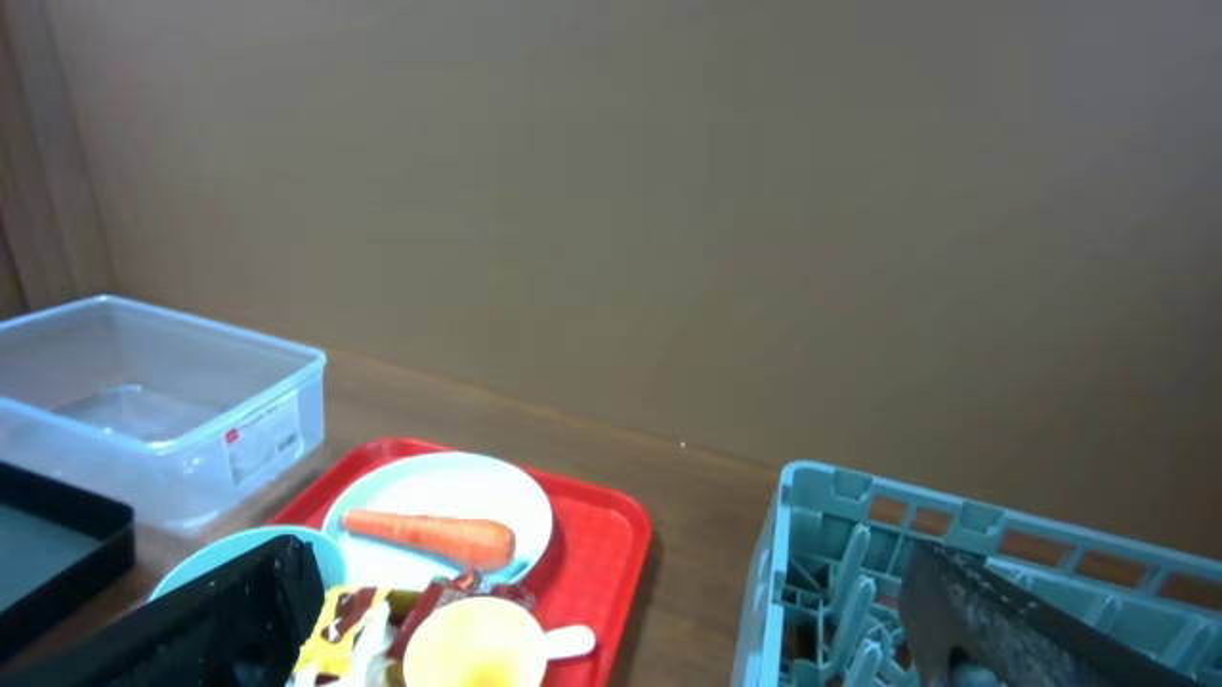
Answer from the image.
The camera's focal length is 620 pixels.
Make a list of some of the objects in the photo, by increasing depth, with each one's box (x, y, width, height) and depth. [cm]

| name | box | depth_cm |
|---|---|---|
| yellow cup | [403, 597, 145, 90] | 36.2 |
| orange carrot | [342, 510, 174, 61] | 47.1 |
| black tray | [0, 462, 136, 200] | 47.7 |
| red tray | [271, 437, 382, 250] | 50.7 |
| light blue dish rack | [731, 462, 491, 225] | 51.5 |
| white plate | [323, 452, 231, 138] | 57.6 |
| clear plastic container | [0, 296, 327, 238] | 64.6 |

